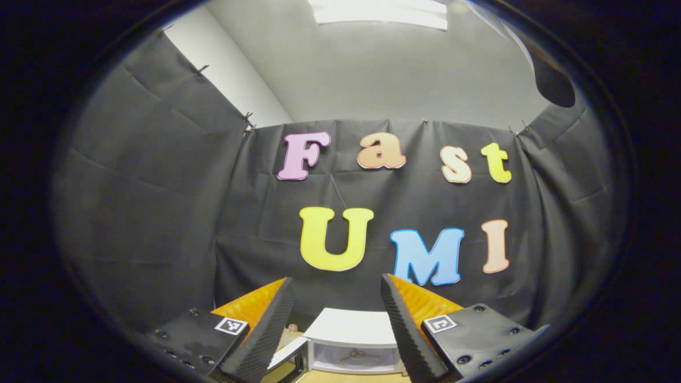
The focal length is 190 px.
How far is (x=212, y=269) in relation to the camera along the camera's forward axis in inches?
30.47

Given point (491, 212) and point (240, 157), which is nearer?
point (491, 212)

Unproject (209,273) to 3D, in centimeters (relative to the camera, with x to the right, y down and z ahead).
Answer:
(-73.6, 52.0, 73.8)

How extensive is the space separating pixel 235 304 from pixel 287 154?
3.410 feet

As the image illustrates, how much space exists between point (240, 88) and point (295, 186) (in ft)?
5.227

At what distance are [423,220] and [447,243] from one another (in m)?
0.173

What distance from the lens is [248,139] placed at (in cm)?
111.6

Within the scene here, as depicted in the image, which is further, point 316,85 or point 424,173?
point 316,85

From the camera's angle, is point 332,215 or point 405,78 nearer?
point 332,215

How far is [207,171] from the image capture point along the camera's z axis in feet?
2.769

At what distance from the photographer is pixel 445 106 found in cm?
191.0

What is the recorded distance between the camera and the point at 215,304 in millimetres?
708

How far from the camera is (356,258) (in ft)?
2.475

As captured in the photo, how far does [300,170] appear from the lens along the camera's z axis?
0.989 metres

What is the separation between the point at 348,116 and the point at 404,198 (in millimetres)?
2151

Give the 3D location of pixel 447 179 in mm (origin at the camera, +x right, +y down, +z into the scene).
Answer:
(551, -70, 833)

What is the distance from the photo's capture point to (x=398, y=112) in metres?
2.276
